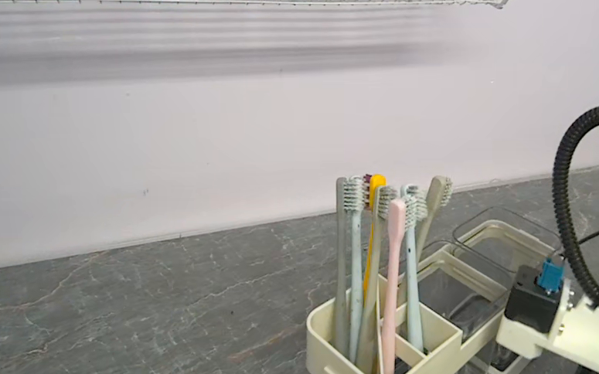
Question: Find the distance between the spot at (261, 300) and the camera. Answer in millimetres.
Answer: It's roughly 530 mm from the lens.

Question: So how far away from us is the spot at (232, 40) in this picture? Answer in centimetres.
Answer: That's 59.6 cm.

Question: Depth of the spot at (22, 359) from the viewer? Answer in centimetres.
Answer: About 48.1 cm.

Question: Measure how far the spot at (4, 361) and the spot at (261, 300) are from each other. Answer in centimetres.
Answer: My estimate is 21.0 cm.

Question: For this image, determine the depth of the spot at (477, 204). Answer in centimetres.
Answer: Estimated at 68.0 cm.

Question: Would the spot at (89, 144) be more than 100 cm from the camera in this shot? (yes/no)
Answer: no

